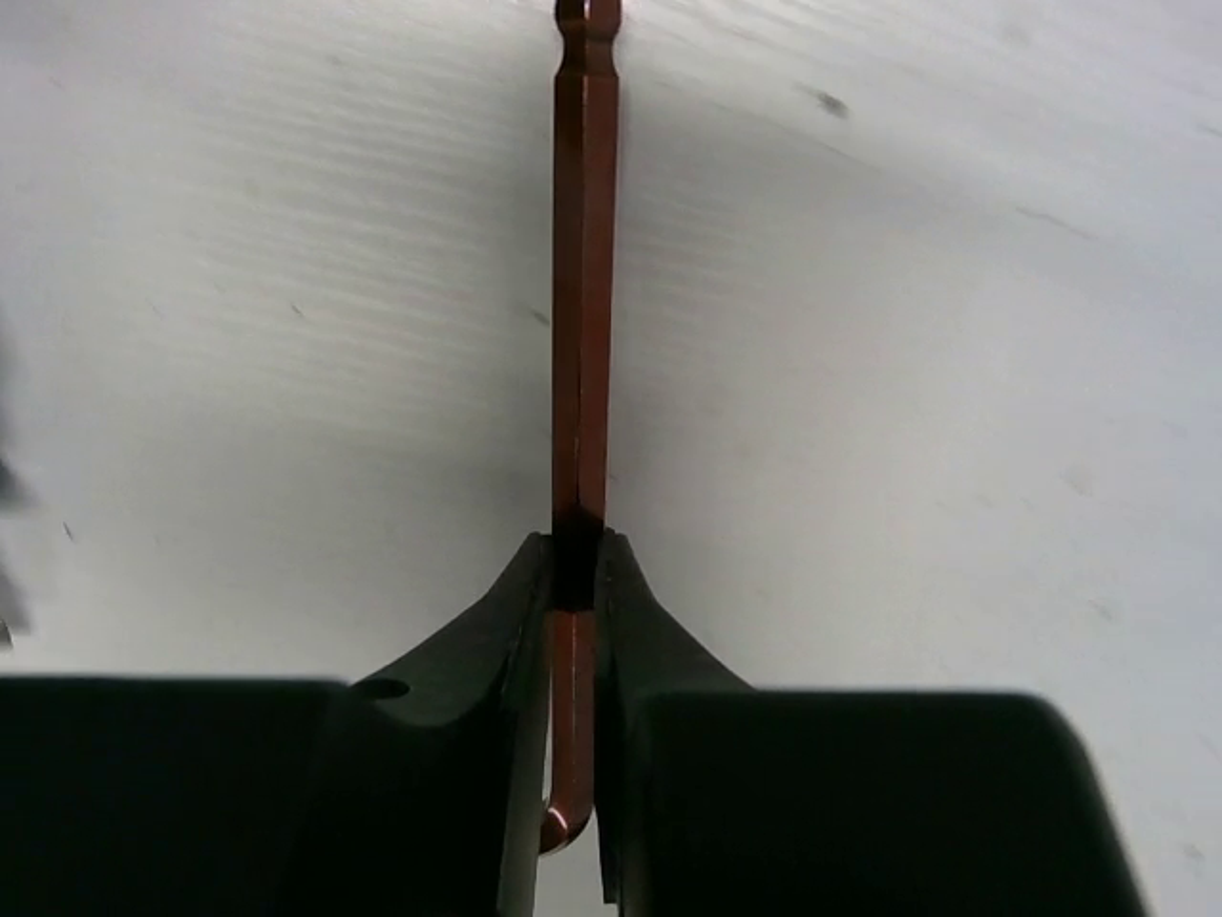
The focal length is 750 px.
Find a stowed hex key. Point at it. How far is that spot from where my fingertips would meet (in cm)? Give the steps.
Where the fingertips would meet: at (579, 553), depth ~ 14.9 cm
Stowed hex key: at (587, 85), depth ~ 11.9 cm
Ahead = object depth - fingertip depth = 11.9 - 14.9 = -3.0 cm
Right of the fingertips ~ 0.2 cm
Down from the fingertips ~ -7.8 cm
Distance = sqrt(ahead**2 + right**2 + down**2) = sqrt((-3.0)**2 + 0.2**2 + (-7.8)**2) = 8.4 cm
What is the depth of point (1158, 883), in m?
0.244
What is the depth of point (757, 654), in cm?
18.4
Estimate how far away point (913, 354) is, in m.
0.147
